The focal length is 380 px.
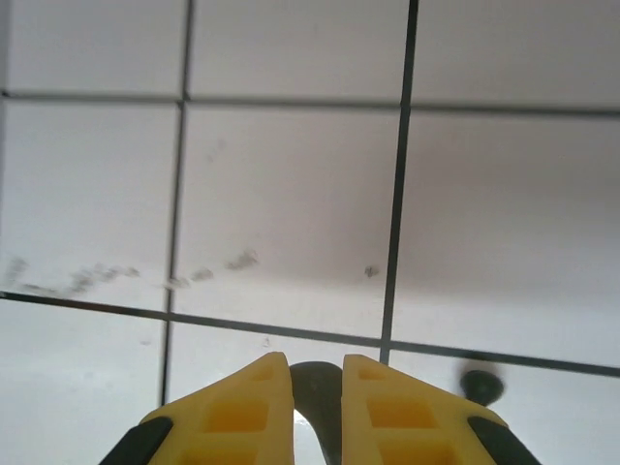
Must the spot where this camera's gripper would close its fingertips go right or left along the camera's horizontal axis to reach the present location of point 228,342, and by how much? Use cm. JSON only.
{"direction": "left", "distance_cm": 3.9}

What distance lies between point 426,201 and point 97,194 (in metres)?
0.153

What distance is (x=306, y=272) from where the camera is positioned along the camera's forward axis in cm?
16.7

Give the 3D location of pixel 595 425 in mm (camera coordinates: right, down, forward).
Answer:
(112, 74, 149)

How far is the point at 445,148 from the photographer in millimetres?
157

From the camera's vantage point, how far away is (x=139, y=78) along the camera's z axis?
17.9 centimetres

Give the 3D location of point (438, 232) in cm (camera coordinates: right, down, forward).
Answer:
(5.3, -0.1, 15.8)

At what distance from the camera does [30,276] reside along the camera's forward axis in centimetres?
19.0

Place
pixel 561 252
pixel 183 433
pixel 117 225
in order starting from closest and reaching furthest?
pixel 183 433 < pixel 561 252 < pixel 117 225

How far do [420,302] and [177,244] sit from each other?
111 mm

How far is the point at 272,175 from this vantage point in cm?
16.9

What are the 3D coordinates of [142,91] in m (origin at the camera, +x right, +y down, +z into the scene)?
(-0.078, -0.068, 0.178)

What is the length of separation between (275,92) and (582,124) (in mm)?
125

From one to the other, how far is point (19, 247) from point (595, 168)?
0.263m

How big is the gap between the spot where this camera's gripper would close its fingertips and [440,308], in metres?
0.083

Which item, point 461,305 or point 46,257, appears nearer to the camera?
point 461,305

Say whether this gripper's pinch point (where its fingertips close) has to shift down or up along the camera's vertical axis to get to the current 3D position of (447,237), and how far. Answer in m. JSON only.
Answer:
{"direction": "up", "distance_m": 0.034}

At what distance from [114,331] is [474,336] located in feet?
0.537

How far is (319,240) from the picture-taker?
0.166m

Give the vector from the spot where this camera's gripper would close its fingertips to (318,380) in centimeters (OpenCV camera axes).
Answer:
(0.0, 0.2, 0.3)

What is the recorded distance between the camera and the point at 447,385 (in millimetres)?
158

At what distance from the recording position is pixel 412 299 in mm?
160

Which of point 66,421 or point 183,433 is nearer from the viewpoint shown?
point 183,433

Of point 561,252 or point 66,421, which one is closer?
point 561,252

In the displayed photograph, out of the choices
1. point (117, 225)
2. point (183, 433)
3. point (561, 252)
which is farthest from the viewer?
point (117, 225)

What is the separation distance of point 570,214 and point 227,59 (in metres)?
0.158

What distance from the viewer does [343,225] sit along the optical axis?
16.4 cm
